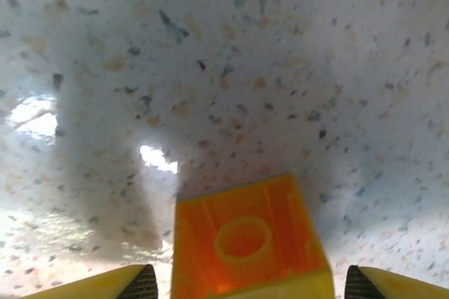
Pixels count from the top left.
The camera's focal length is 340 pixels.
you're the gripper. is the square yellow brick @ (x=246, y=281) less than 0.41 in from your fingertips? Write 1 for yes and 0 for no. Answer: 0
